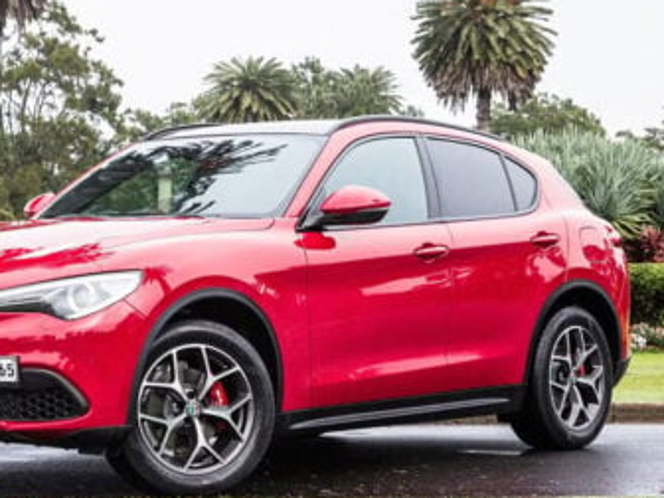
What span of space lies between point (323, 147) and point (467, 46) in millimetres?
48720

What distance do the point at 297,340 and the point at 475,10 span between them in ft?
164

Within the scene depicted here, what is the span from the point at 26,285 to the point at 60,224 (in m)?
0.89

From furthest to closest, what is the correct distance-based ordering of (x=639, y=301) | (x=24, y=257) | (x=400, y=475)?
(x=639, y=301) > (x=400, y=475) > (x=24, y=257)

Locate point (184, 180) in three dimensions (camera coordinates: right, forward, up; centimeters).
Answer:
(-75, 840, 35)

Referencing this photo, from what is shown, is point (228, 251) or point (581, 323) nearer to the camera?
point (228, 251)

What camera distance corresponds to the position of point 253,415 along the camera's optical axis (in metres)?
7.52

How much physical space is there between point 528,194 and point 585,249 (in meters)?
0.49

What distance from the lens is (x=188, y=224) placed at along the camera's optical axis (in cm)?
770

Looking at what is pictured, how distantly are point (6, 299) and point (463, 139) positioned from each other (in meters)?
3.36

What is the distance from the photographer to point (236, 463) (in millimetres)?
7453

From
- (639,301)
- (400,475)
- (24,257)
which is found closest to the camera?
(24,257)

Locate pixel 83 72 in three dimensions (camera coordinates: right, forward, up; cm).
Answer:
(-1190, 7845, 850)

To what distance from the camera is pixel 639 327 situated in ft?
81.8

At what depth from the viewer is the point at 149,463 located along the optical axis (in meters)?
7.20

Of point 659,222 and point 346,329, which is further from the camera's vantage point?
point 659,222

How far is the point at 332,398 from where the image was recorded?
8.02 meters

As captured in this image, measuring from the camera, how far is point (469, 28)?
56208 mm

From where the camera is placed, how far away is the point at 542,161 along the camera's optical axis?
10.1 metres

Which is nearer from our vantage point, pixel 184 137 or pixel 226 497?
pixel 226 497

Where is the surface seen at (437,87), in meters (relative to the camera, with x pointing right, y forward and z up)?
(3.73, 58.57, 5.70)

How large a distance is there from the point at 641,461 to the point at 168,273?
3465 mm

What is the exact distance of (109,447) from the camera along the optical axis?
7.19 meters
